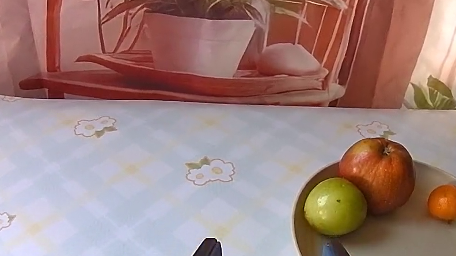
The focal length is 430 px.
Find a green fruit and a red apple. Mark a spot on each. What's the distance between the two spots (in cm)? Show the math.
Green fruit: pixel (337, 206), depth: about 31.9 cm
Red apple: pixel (379, 167), depth: about 33.7 cm
Difference across the image: about 4.7 cm
Depth difference = 33.7 - 31.9 = 1.8 cm
Distance = sqrt(difference across the image^2 + depth difference^2) = sqrt(4.7^2 + 1.8^2) = 5.0 cm
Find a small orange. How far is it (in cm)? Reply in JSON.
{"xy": [445, 201], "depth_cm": 35.4}
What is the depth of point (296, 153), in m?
0.431
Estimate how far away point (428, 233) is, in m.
0.353
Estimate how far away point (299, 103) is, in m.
0.627
